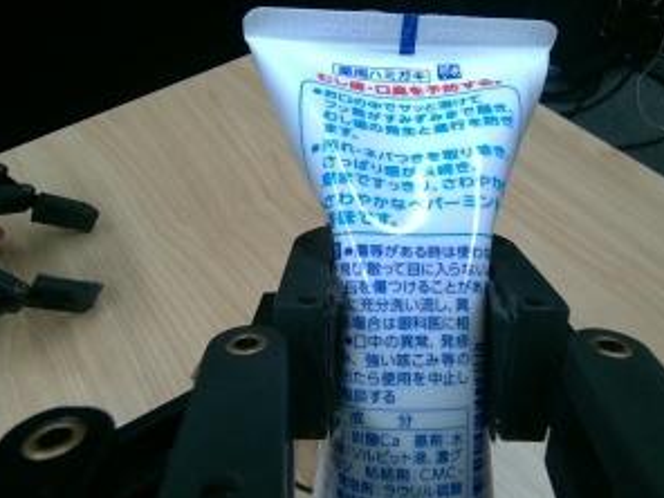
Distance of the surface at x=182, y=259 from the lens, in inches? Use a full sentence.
Seen from the camera, the surface at x=182, y=259 lies at a depth of 14.1 in.
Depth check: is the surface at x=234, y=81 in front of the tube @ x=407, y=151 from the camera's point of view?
nope
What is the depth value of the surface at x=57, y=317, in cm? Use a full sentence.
The surface at x=57, y=317 has a depth from the camera of 33.4 cm.
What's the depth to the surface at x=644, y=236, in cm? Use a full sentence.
Relative to the camera, the surface at x=644, y=236 sits at a depth of 34.4 cm.
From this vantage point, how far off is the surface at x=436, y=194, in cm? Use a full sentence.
In camera coordinates, the surface at x=436, y=194 has a depth of 8.9 cm.
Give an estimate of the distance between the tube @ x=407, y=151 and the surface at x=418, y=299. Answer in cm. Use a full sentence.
The direct distance between the tube @ x=407, y=151 and the surface at x=418, y=299 works out to 2.8 cm.
